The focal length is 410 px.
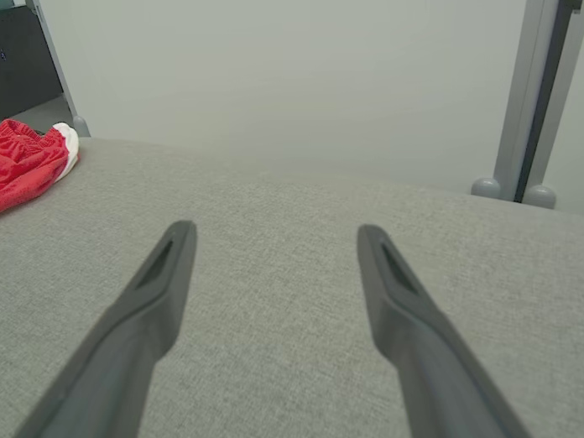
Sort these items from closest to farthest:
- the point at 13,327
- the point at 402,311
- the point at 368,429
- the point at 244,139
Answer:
the point at 402,311
the point at 368,429
the point at 13,327
the point at 244,139

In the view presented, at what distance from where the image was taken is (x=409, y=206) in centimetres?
34.0

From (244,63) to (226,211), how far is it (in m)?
0.46

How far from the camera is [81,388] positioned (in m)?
0.06

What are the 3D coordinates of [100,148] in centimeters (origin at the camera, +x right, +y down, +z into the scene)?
(-25.1, -9.3, 52.6)

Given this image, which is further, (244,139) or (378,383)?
(244,139)

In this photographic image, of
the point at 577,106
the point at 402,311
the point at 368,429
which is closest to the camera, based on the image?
the point at 402,311

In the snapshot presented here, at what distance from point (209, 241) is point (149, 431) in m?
0.14

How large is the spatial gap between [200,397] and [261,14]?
62.0cm

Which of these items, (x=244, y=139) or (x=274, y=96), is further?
(x=244, y=139)

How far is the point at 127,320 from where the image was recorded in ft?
0.25

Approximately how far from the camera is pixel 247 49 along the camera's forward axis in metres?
0.70

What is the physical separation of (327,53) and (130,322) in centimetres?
62.7

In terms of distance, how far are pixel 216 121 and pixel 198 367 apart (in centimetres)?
67.9

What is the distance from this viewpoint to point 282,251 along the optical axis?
0.29 meters

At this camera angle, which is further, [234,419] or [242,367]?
[242,367]

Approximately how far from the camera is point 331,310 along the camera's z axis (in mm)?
234

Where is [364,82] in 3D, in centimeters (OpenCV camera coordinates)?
(11.0, -20.9, 62.7)

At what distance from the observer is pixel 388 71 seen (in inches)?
23.61

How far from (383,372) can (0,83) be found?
2.30 m

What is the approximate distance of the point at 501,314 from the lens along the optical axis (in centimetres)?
22.5

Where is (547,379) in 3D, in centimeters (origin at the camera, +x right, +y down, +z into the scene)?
(11.7, 7.4, 19.0)

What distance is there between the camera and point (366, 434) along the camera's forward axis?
174 millimetres
